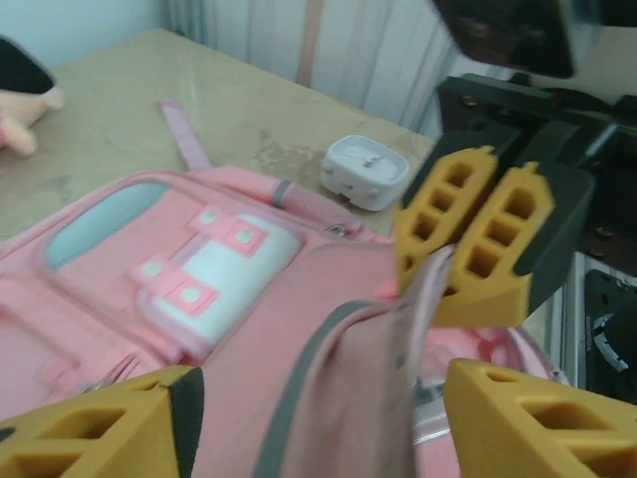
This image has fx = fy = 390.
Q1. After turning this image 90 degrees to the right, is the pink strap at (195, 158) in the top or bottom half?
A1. top

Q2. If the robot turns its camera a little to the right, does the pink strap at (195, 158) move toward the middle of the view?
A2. no

